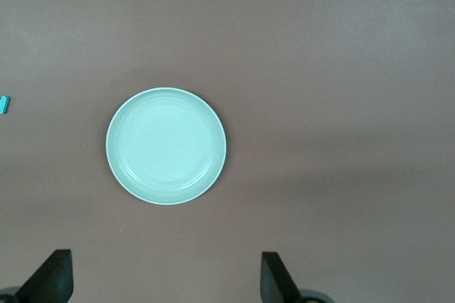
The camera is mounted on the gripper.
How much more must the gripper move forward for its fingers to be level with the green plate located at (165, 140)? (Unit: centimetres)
About 39.0 cm.
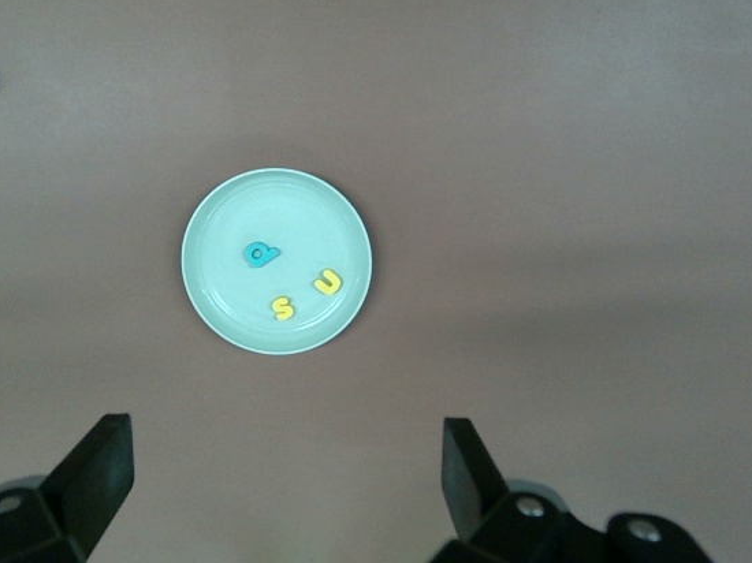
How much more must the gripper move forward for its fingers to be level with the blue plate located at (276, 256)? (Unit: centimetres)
About 40.8 cm.
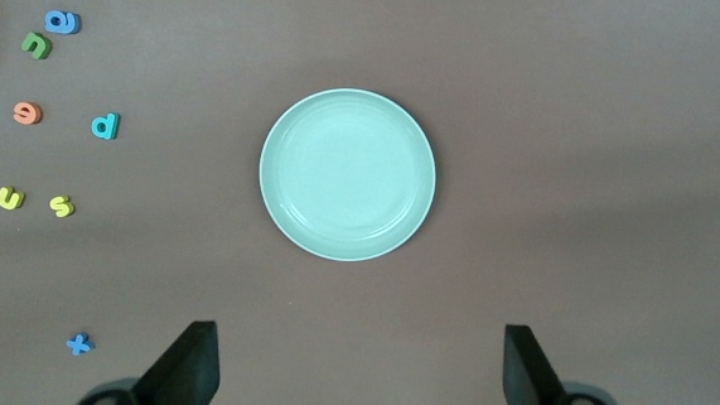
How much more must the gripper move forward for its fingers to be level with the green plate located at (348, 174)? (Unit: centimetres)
About 40.8 cm.
